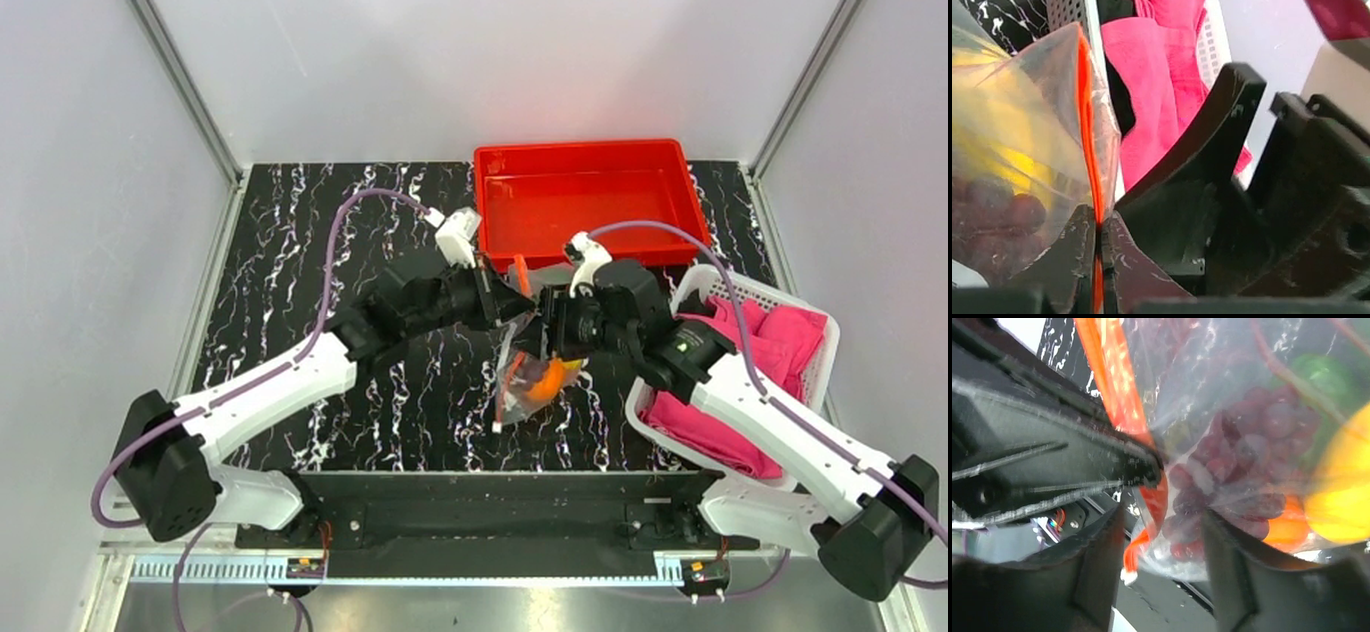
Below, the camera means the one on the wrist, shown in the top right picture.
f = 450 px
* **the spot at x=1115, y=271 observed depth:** 9.2 centimetres
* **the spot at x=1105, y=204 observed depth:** 13.5 centimetres
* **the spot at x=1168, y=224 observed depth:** 19.4 centimetres
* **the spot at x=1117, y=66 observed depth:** 40.4 centimetres
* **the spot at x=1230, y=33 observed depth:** 67.1 centimetres
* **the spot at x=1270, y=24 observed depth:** 64.4 centimetres
